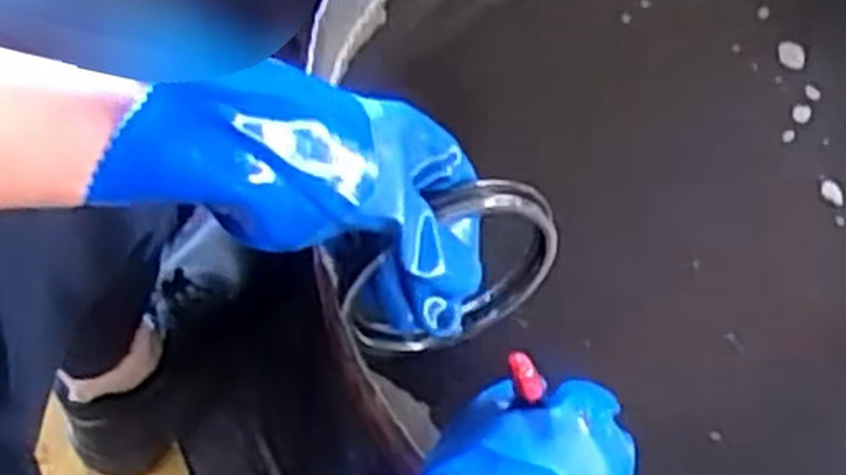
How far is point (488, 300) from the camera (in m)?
0.60
